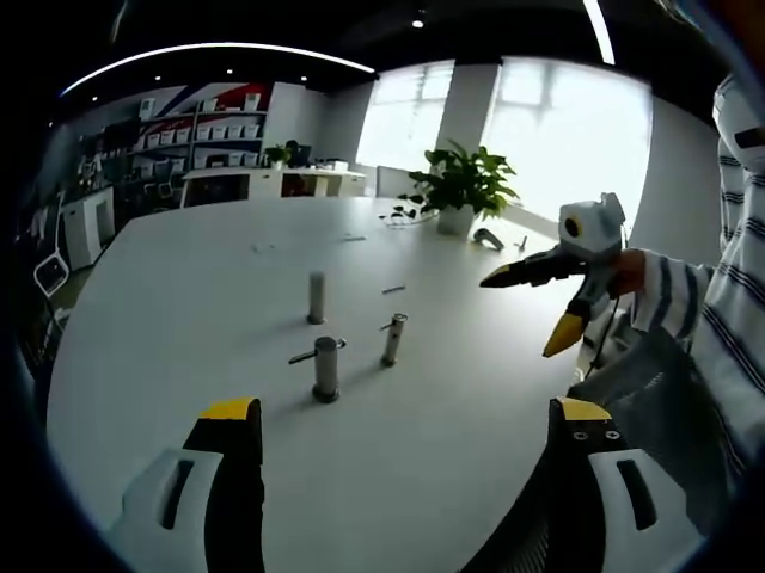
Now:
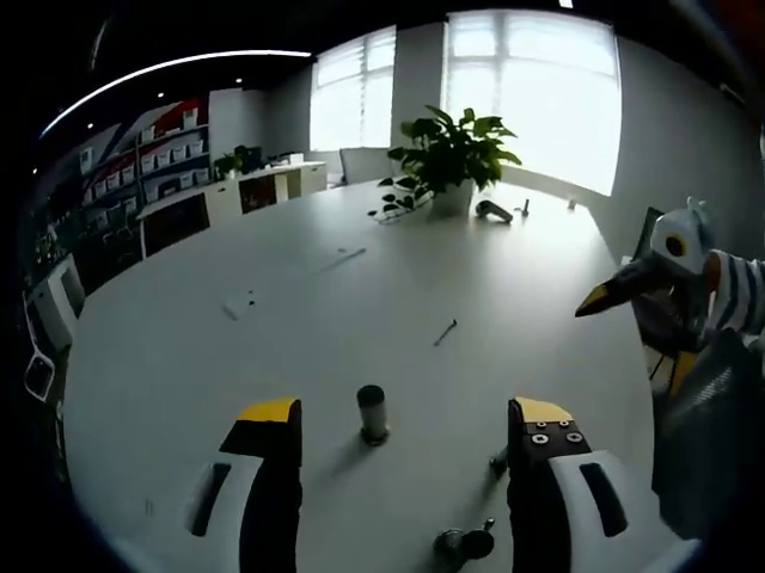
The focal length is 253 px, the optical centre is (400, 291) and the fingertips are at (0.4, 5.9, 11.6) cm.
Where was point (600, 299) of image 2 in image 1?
[503, 273]
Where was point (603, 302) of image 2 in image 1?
[507, 278]
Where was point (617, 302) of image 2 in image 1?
[522, 281]
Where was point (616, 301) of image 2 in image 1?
[521, 280]
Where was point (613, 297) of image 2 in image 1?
[518, 276]
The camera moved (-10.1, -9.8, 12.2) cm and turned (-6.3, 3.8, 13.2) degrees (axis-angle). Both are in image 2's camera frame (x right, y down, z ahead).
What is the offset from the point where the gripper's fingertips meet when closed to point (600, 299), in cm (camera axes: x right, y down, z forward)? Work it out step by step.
Same point in image 1: (503, 273)
Lens distortion: too large to triangulate
Depth by eye: about 22.2 cm
Right of the camera: about 22.8 cm
Down from the camera: about 0.8 cm
Offset = (right, down, depth) - fingertips = (22.8, 0.8, 22.2) - (0.4, 5.9, 11.6) = (22.4, -5.1, 10.6) cm
Is that point where the fingertips would close? no
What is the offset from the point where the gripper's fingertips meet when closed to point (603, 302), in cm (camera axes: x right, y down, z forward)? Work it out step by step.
Same point in image 1: (507, 278)
Lens distortion: too large to triangulate
Depth by eye: about 21.9 cm
Right of the camera: about 23.0 cm
Down from the camera: about 1.2 cm
Offset = (right, down, depth) - fingertips = (23.0, 1.2, 21.9) - (0.4, 5.9, 11.6) = (22.6, -4.7, 10.3) cm
Is that point where the fingertips would close? no
